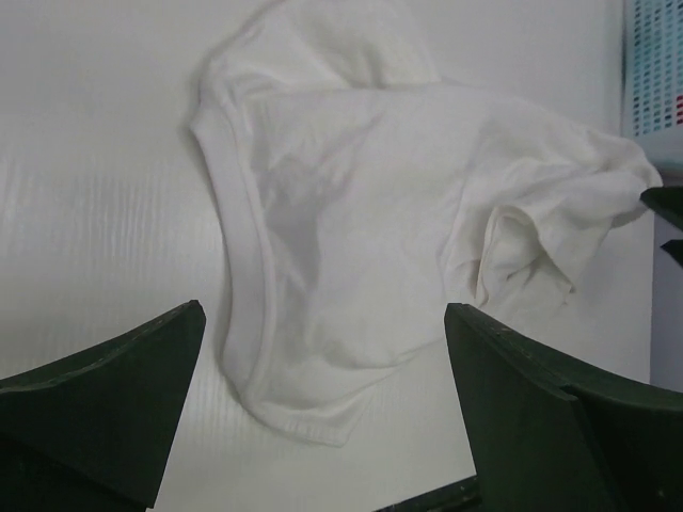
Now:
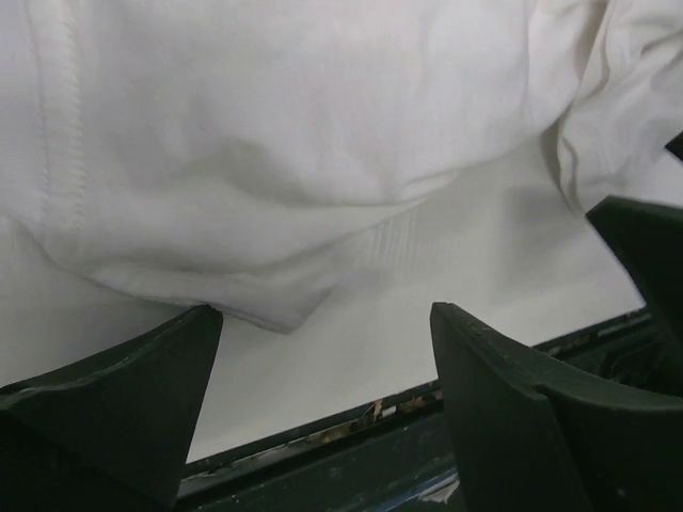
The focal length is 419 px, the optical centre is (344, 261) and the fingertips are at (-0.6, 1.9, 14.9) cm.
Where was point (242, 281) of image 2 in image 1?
[314, 414]
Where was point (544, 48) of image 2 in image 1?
[452, 286]
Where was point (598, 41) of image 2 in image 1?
[479, 278]
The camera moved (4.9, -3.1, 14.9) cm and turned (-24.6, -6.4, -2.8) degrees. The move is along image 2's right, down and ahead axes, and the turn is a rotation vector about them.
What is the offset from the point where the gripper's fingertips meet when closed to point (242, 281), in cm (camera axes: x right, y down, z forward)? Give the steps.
Same point in image 1: (314, 414)
Lens distortion: small
Without the rotation = (314, 414) rotated by (24.6, 6.4, 2.8) degrees = (359, 227)
Disparity in x = 359 − 242 = 117 px
Pixels from centre = 359 − 344 = 15 px
Depth = (focal length × move right − pixels from centre × move ahead) ÷ disparity = (419 × 4.9 − 15 × 14.9) ÷ 117 = (2053.1 − 223.5) ÷ 117 = 1829.6 ÷ 117 = 15.6 cm
Right of the camera = (x − centre x) × depth ÷ focal length = (242 − 344) × 15.6 ÷ 419 = -3.8 cm
Down from the camera = (y − centre y) × depth ÷ focal length = (281 − 261) × 15.6 ÷ 419 = 0.7 cm
Offset = (right, down, depth) − fingertips = (-3.8, 0.7, 15.6) − (-0.6, 1.9, 14.9) = (-3.2, -1.2, 0.7) cm
Is that point where the fingertips would close? maybe
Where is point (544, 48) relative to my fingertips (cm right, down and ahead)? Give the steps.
Same point in image 1: (452, 286)
Lens distortion: small
Without the rotation = (452, 286) rotated by (24.6, 6.4, 2.8) degrees = (517, 103)
Disparity in y = 103 − 48 = 55 px
Pixels from centre = 103 − 261 = -158 px
Depth = (focal length × move down − pixels from centre × move ahead) ÷ disparity = (419 × (-3.1) − (-158) × 14.9) ÷ 55 = (-1298.9 − (-2354.2)) ÷ 55 = 1055.3 ÷ 55 = 19.2 cm
Right of the camera ≈ 9.3 cm
Down from the camera ≈ -9.9 cm
Offset = (right, down, depth) − fingertips = (9.3, -9.9, 19.2) − (-0.6, 1.9, 14.9) = (9.9, -11.8, 4.3) cm
Is that point where the fingertips would close? no
